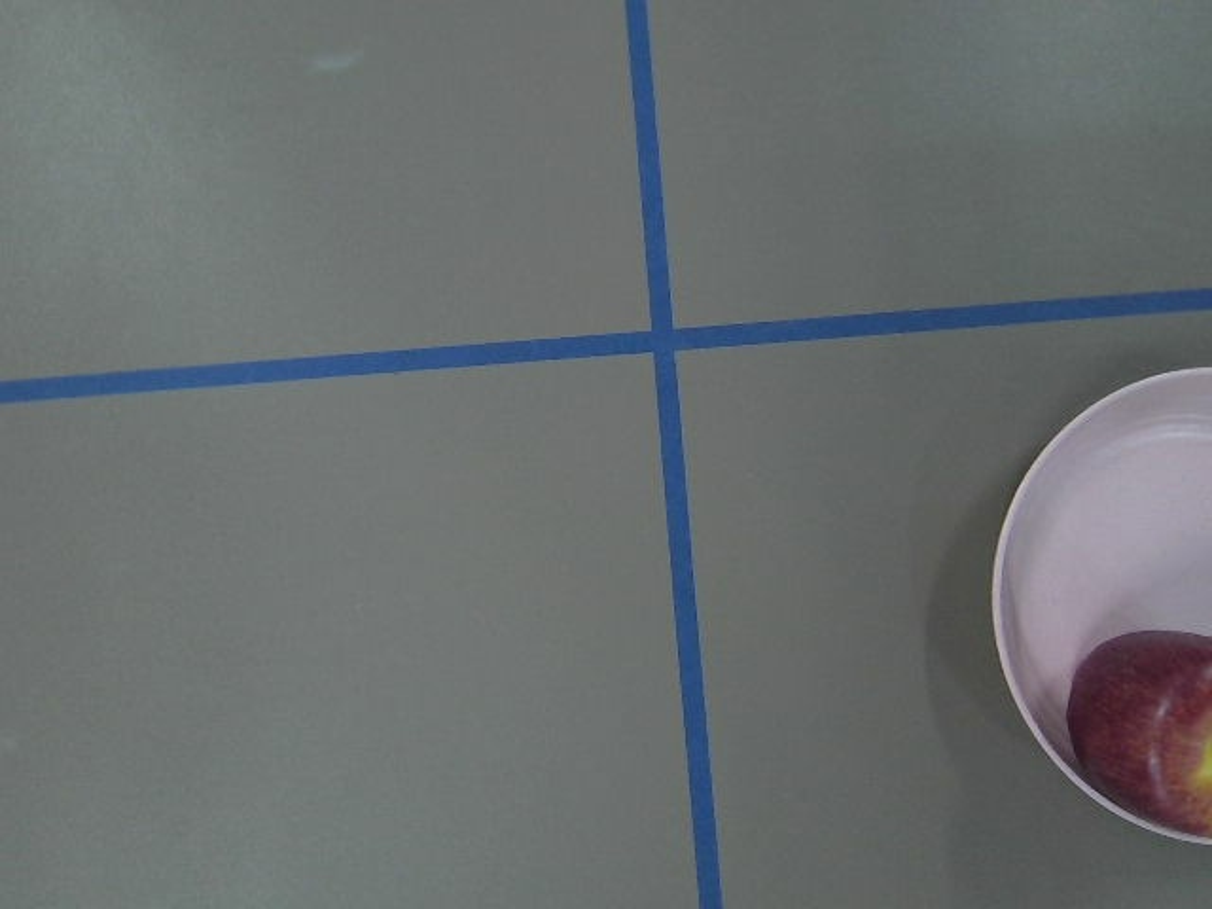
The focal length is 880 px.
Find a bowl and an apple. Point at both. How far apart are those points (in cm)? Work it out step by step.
Bowl: at (1105, 544), depth ~ 39.1 cm
Apple: at (1139, 714), depth ~ 32.9 cm
Difference in the image plane ~ 6.2 cm
Depth difference = 39.1 - 32.9 = 6.2 cm
Total distance = sqrt(difference in the image plane**2 + depth difference**2) = sqrt(6.2**2 + 6.2**2) = 8.8 cm
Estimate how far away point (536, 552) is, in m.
0.396
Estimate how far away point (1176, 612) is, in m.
0.390
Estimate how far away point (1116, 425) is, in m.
0.385
